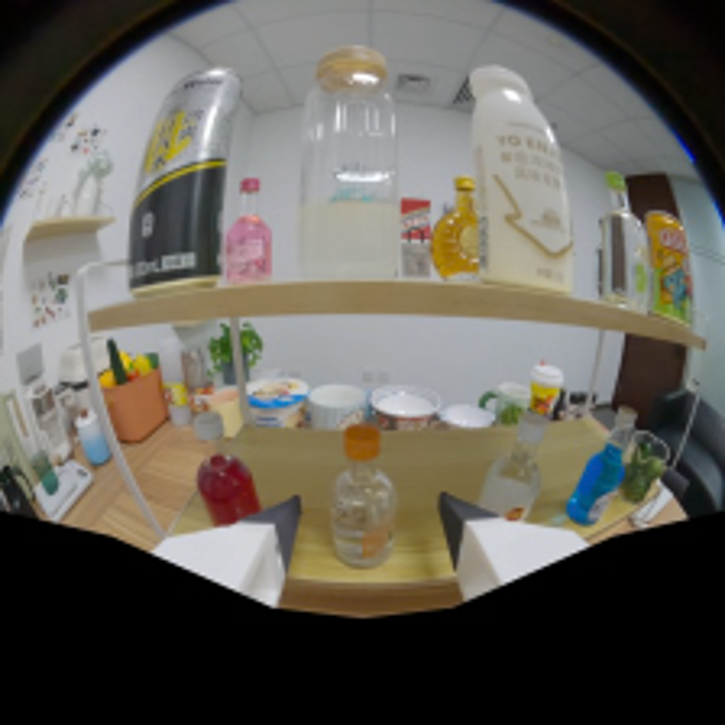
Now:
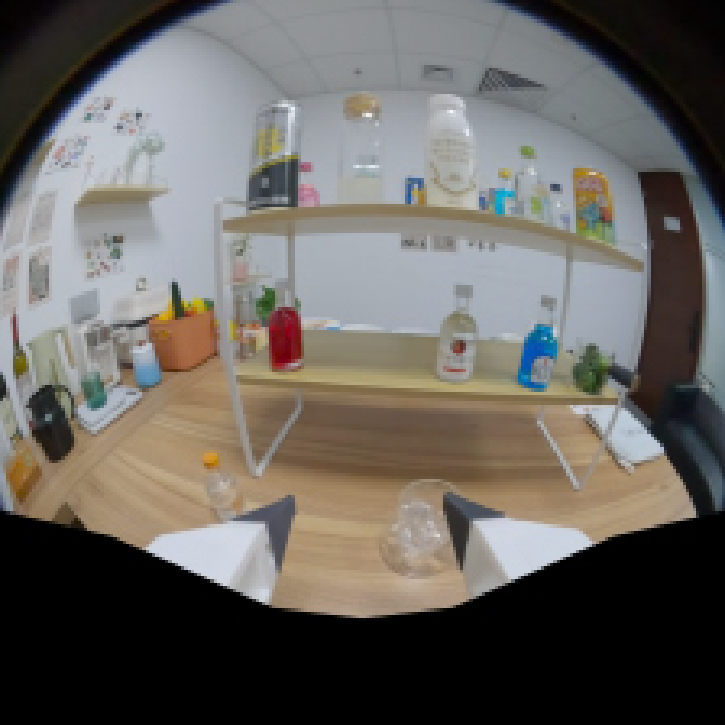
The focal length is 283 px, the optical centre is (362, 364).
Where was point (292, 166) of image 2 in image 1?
[210, 183]
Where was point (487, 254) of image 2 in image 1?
hidden
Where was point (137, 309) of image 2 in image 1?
[80, 367]
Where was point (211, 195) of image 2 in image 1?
hidden
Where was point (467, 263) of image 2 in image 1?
hidden
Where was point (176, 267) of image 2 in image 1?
hidden
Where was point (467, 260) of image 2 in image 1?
hidden
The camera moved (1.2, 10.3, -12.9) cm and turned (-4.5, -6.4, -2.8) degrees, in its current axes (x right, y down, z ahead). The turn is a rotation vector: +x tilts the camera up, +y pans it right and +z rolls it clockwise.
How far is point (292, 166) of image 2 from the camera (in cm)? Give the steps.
Match in image 1: (210, 183)
Lens distortion: too large to triangulate
Estimated depth ~ 22.9 cm
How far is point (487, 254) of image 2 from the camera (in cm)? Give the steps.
Match in image 1: hidden, so can't triangulate
Estimated depth ~ 182.5 cm
